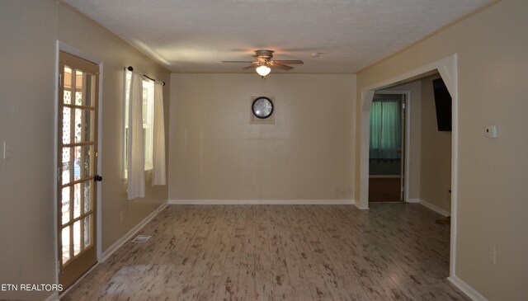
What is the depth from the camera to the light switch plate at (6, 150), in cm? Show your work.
Edges: (5, 140), (5, 159)
True span parallel to the image plane ≈ 12.2 cm
Span in pixels = 159 - 140 = 19 px
Focal length ≈ 370 px
Distance = focal length × true span / span in pixels = 370 × 12.2 / 19 = 237.6 cm
